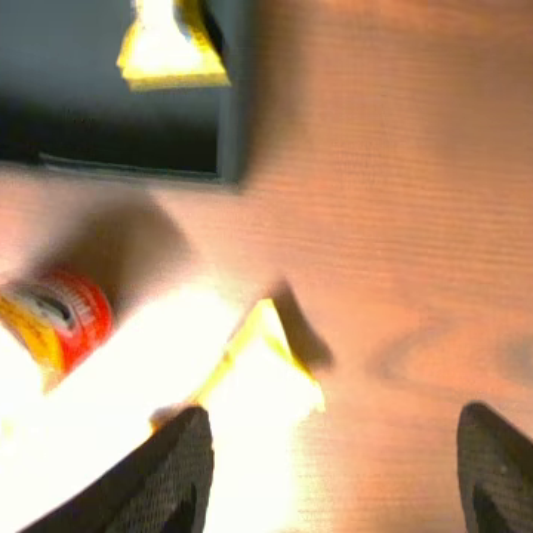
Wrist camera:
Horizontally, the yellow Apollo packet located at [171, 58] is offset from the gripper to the left.
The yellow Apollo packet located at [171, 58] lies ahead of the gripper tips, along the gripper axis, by 20.6 centimetres.
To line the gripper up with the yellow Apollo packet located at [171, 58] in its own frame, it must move 6.5 centimetres up.
